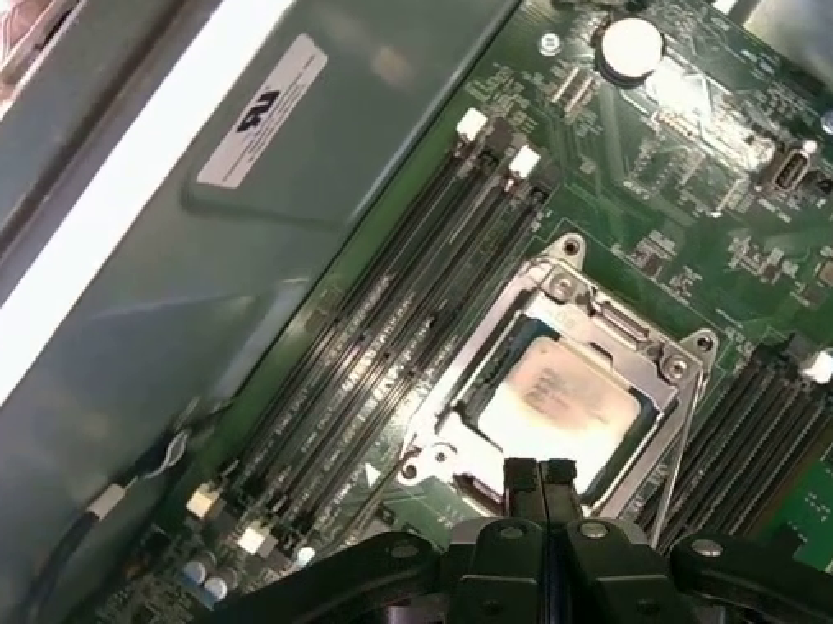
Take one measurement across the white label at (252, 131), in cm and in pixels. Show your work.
Real size ≈ 3.0 cm
Opposite edges: (214, 185), (314, 45)
Apparent size = √((314 − 214)² + (185 − 45)²) = 172 px
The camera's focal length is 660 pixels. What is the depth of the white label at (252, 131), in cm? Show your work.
Depth = focal length × real size / apparent size = 660 × 3.0 / 172 = 11.5 cm
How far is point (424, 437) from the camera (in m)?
0.219
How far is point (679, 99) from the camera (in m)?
0.223
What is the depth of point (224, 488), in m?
0.210
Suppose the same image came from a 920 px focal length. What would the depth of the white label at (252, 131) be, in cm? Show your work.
Depth = focal length × real size / apparent size = 920 × 3.0 / 172 = 16.0 cm
